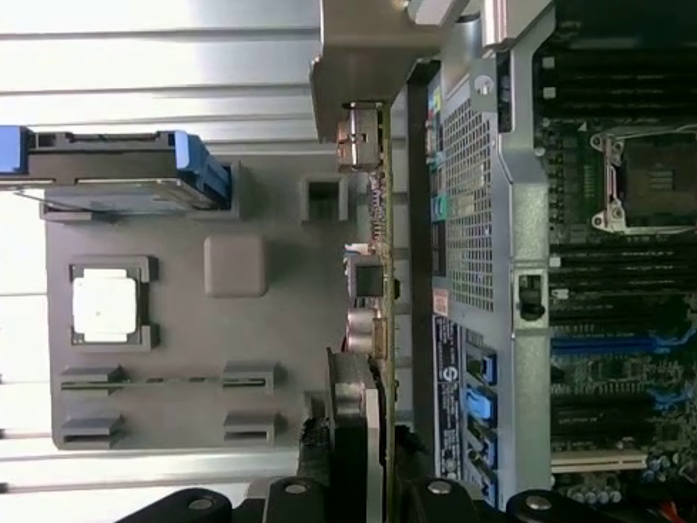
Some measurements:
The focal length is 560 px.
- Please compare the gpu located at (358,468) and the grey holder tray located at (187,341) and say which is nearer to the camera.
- The gpu.
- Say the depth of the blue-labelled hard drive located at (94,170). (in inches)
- Roughly 9.6 in from the viewpoint.
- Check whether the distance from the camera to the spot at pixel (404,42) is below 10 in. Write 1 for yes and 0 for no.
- 1
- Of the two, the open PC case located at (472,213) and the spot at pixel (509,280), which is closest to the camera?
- The spot at pixel (509,280) is closest.
